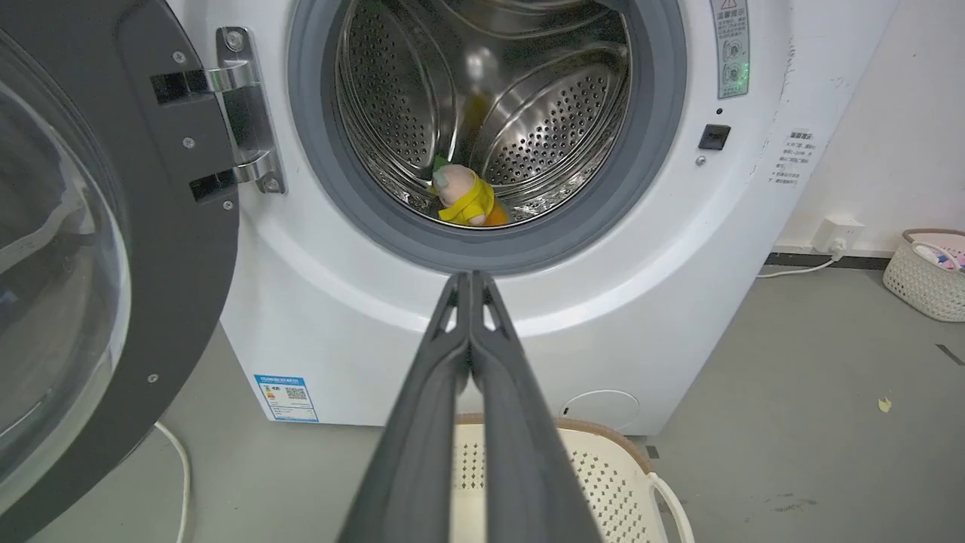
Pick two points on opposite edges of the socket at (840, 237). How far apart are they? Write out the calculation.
Physical span ≈ 11.0 cm
Endpoints: (818, 227), (854, 244)
Apparent span = √((854 - 818)² + (244 - 227)²) = 40 px
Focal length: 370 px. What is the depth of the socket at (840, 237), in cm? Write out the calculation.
Distance = focal length · physical span / apparent span = 370 · 11.0 / 40 = 101.8 cm
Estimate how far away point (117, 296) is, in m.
0.21
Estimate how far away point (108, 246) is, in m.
0.21
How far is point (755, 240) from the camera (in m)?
0.36
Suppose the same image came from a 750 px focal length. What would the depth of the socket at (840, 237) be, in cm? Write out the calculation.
Distance = focal length · physical span / apparent span = 750 · 11.0 / 40 = 206.2 cm
